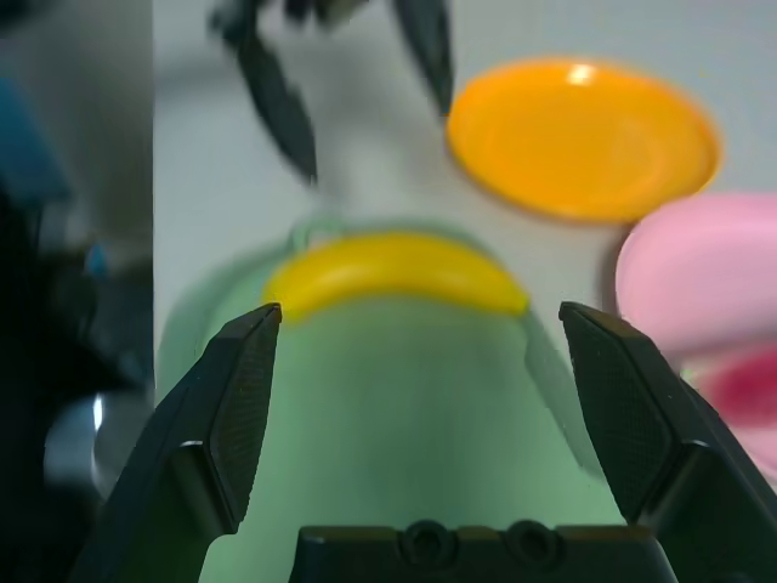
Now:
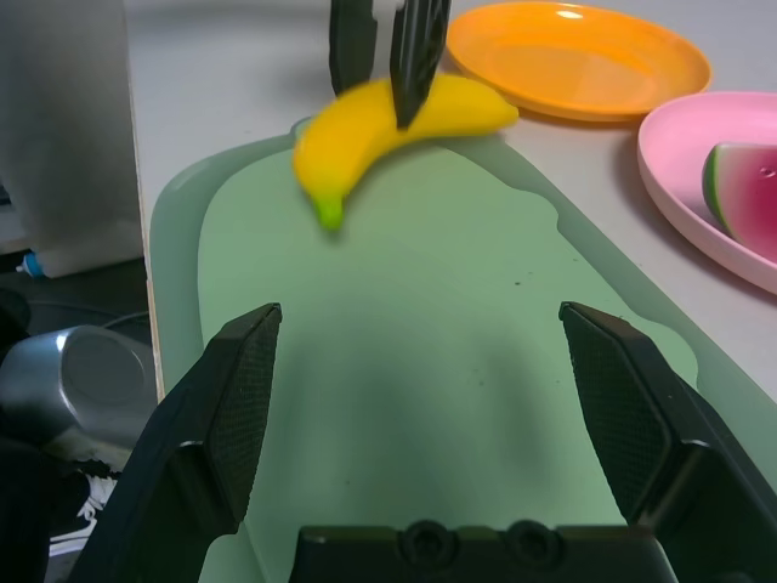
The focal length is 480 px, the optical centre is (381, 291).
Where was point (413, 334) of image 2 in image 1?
[371, 473]
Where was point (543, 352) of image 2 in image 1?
[486, 501]
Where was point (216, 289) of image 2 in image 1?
hidden
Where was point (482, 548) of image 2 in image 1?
on the gripper
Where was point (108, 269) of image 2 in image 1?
hidden
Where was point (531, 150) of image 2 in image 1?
[516, 256]
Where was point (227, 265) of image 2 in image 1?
hidden
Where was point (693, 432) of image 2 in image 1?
on the gripper
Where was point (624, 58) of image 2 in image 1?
[633, 134]
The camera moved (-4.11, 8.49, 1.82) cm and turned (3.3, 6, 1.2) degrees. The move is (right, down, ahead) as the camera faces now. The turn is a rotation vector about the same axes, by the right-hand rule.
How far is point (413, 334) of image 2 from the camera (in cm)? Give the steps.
In image 1: (371, 473)
Lens distortion: small
Corrected for the turn = (371, 473) rotated by (-3.3, -6, -1.2) degrees = (324, 508)
Parallax in y = 508 − 334 = 174 px
Pixels from centre = 508 − 291 = 217 px
Depth = (focal length × move down − pixels from centre × move ahead) ÷ parallax = (480 × 8.49 − 217 × 1.82) ÷ 174 = (4075.2 − 394.94) ÷ 174 = 3680.26 ÷ 174 = 21.2 cm
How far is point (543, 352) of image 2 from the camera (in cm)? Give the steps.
In image 1: (486, 501)
Lens distortion: small
Corrected for the turn = (486, 501) rotated by (-3.3, -6, -1.2) degrees = (441, 529)
Parallax in y = 529 − 352 = 177 px
Pixels from centre = 529 − 291 = 238 px
Depth = (focal length × move down − pixels from centre × move ahead) ÷ parallax = (480 × 8.49 − 238 × 1.82) ÷ 177 = (4075.2 − 433.16) ÷ 177 = 3642.04 ÷ 177 = 20.6 cm
